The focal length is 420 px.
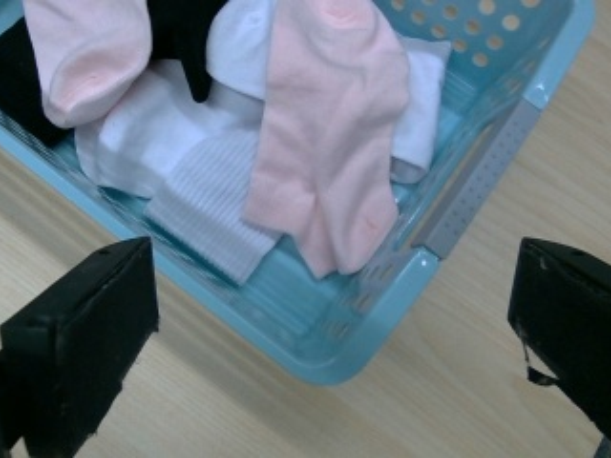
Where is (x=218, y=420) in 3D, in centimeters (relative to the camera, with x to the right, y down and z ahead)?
(-4.6, 10.1, 21.7)

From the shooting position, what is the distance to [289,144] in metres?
0.223

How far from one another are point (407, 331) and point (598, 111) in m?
0.193

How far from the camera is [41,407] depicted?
5.9 cm

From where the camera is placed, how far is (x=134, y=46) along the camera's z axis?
0.697 feet

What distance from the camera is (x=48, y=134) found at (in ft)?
0.749

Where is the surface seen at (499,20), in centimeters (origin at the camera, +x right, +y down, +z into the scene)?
(10.2, -11.0, 21.9)

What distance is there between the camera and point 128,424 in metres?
0.214

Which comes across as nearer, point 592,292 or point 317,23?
point 592,292

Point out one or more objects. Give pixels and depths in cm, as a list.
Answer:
- pink sock (333, 134): 21.7 cm

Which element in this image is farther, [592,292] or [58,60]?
[58,60]

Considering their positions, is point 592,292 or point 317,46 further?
point 317,46

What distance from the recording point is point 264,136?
223 millimetres

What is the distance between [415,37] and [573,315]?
0.230 meters

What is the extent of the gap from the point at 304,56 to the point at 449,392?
0.653ft

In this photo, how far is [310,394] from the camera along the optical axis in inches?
8.80

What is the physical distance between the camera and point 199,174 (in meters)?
0.225

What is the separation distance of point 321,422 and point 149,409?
9.1 centimetres
